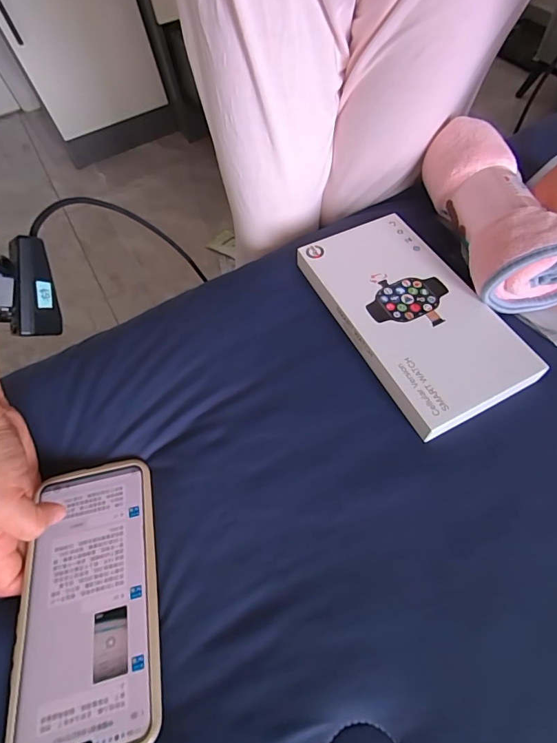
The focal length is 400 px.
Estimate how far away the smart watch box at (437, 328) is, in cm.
35.7
